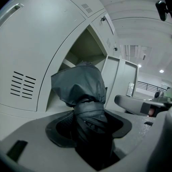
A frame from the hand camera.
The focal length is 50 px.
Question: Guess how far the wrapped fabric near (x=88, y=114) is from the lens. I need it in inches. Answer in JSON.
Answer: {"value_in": 3.0}

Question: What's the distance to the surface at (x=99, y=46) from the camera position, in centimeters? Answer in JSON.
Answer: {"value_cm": 28.2}

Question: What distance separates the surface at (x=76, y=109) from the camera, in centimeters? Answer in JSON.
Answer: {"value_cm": 8.7}

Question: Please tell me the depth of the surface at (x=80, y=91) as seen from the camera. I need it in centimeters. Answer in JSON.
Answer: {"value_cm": 8.1}

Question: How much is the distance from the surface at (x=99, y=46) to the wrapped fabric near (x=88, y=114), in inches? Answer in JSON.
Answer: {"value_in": 15.0}

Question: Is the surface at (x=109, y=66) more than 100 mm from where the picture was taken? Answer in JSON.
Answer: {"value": true}

